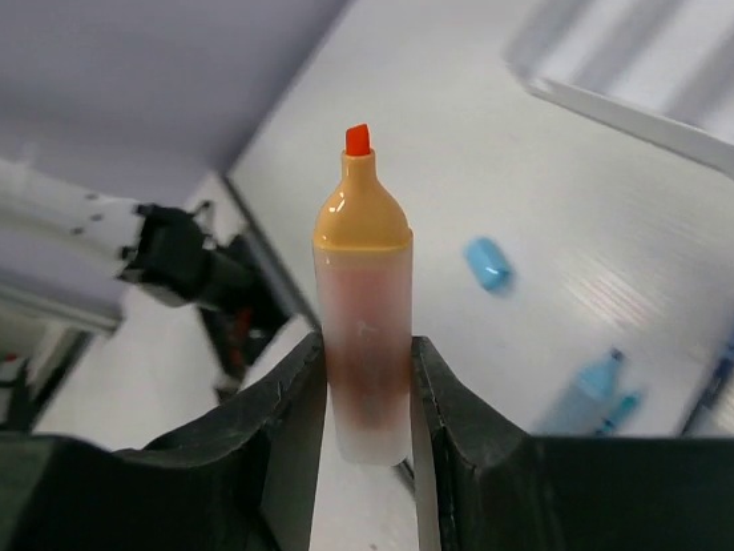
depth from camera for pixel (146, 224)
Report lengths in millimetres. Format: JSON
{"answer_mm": 510}
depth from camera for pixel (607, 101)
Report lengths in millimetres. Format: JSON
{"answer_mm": 341}
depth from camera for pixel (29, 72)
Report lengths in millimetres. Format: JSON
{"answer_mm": 672}
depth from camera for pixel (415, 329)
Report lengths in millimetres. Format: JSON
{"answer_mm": 424}
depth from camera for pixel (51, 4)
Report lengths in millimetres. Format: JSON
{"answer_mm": 646}
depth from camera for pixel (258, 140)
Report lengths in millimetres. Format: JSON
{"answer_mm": 772}
